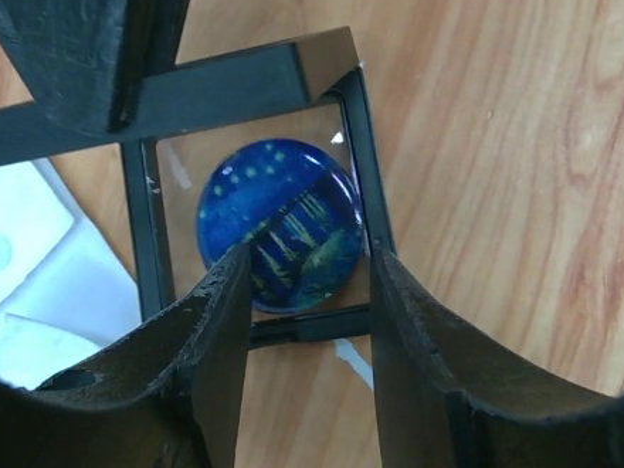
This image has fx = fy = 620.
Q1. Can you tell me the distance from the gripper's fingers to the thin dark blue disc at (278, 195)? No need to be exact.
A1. roughly 0.02m

